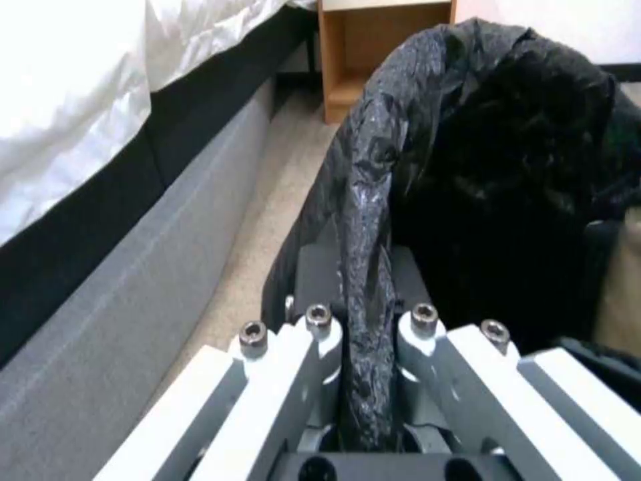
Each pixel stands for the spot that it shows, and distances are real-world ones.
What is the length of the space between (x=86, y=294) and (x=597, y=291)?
1.618 feet

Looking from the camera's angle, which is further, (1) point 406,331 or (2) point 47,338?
(2) point 47,338

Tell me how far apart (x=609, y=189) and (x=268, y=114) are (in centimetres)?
101.2

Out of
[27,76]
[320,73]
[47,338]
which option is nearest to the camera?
[27,76]

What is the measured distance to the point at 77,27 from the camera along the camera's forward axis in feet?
0.978

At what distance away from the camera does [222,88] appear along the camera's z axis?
66.5 cm

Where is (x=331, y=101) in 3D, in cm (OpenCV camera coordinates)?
(3.9, -34.7, 108.9)

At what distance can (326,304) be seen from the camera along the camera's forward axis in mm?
97

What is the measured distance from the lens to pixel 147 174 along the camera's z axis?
1.622 ft

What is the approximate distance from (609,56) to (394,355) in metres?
1.446

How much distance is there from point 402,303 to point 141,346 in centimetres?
46.9

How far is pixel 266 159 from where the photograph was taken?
3.237 feet

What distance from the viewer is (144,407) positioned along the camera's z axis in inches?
18.79

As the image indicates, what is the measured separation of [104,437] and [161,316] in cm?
13.5

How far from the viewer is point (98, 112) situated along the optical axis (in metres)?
0.339

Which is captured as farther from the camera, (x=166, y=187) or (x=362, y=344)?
(x=166, y=187)

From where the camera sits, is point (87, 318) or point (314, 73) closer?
point (87, 318)

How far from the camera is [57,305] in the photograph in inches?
14.55

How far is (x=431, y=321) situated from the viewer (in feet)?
0.292

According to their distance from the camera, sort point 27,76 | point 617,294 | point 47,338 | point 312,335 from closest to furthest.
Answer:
point 312,335, point 617,294, point 27,76, point 47,338

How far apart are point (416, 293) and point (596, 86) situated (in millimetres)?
131

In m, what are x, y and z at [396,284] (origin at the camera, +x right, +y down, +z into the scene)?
(0.025, 0.011, 0.106)

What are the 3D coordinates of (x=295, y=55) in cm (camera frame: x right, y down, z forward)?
(-10.3, -58.1, 135.9)
